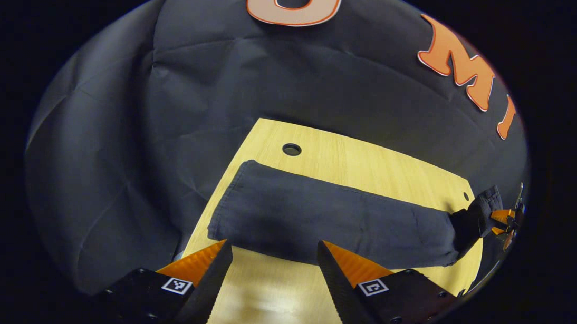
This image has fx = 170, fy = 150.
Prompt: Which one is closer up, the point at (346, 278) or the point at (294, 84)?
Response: point at (346, 278)

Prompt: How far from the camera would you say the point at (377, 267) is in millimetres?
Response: 85

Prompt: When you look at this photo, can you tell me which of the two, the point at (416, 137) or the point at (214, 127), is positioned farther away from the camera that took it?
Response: point at (214, 127)

